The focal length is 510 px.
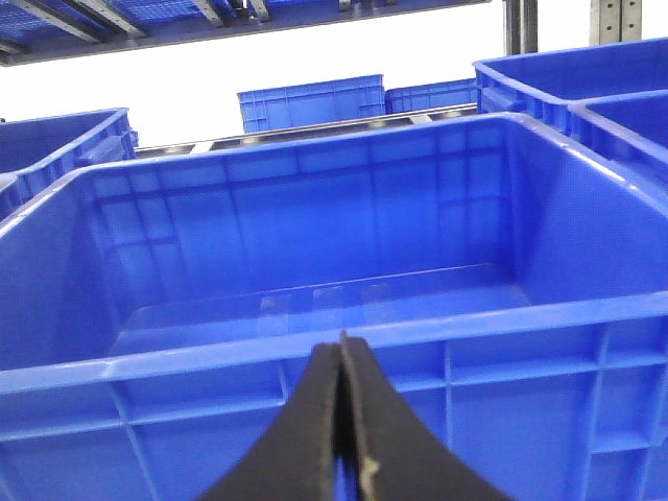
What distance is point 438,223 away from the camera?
52.7cm

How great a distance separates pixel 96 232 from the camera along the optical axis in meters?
0.49

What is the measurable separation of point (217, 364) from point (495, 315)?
114mm

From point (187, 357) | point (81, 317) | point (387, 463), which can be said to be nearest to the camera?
point (387, 463)

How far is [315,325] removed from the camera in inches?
19.42

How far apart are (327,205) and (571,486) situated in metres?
0.33

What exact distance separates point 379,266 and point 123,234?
0.860 feet

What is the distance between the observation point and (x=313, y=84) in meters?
1.49

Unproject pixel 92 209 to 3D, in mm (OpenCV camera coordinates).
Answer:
(-227, -28, 492)

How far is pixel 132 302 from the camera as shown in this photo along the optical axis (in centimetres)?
54.2

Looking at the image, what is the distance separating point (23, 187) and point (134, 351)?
19.1 cm

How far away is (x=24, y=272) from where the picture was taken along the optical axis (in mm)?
378

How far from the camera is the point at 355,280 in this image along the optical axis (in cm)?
55.0

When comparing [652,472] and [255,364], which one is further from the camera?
[652,472]

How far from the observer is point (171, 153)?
1131 mm

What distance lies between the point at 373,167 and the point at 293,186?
0.08 m

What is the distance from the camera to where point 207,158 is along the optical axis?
48.8 centimetres

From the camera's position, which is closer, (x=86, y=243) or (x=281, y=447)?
(x=281, y=447)

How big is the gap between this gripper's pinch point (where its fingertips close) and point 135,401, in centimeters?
13.9

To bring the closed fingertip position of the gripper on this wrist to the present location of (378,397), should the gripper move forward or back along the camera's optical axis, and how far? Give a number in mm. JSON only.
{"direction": "back", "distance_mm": 29}

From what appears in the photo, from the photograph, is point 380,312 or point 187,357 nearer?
point 187,357

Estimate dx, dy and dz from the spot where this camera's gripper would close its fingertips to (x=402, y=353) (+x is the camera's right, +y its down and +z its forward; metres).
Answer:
(0.026, 0.015, 0.095)

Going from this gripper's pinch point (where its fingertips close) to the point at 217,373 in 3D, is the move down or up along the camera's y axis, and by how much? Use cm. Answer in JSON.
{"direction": "down", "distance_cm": 2.4}

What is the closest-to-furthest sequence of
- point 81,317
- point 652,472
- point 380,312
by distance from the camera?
1. point 652,472
2. point 81,317
3. point 380,312

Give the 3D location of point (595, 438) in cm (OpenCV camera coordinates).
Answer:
(12.1, 9.2, 23.8)

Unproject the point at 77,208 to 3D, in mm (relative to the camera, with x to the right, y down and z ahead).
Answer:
(-230, -27, 470)

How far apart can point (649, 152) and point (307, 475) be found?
0.38 m
